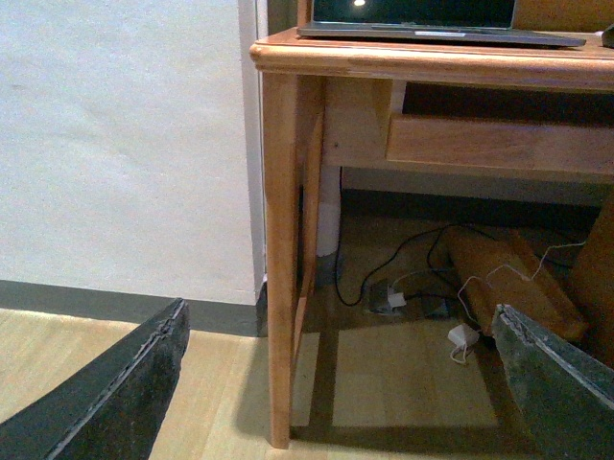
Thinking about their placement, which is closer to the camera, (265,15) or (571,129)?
(571,129)

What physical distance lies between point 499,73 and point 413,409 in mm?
724

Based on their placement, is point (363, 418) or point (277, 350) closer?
point (277, 350)

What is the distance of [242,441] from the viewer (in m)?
0.766

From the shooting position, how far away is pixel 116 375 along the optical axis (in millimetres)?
71

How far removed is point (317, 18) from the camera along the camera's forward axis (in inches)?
22.62

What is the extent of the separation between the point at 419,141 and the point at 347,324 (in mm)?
740

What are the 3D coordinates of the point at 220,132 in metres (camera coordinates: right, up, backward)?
(-0.167, 0.199, -0.739)

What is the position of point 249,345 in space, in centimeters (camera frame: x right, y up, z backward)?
(-14.4, -27.9, -97.2)

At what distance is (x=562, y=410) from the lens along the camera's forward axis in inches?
3.06

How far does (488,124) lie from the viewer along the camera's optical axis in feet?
1.203

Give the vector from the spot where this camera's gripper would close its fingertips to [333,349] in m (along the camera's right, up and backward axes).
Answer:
(0.059, -0.268, -0.870)

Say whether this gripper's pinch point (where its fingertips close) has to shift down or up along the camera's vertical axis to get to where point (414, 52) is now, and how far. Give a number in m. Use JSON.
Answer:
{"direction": "up", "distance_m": 0.193}

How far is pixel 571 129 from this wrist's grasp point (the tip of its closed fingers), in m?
0.380

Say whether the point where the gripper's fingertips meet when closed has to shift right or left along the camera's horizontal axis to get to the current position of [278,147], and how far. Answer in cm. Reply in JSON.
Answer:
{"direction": "left", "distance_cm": 4.1}

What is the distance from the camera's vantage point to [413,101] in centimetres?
39.9

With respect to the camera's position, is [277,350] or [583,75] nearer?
[583,75]

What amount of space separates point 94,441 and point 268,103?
0.388 m

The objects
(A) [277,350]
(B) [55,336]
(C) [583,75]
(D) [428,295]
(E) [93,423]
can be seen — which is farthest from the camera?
(D) [428,295]

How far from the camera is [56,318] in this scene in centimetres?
102.3

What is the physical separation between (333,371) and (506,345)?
0.870 meters

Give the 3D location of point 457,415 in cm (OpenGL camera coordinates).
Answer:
(32.8, -39.3, -82.9)

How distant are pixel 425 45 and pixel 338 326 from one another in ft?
2.565

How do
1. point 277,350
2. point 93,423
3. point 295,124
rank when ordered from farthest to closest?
point 277,350, point 295,124, point 93,423

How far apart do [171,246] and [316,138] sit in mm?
414

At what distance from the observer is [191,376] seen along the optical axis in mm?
891

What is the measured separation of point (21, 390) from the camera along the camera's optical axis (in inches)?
33.33
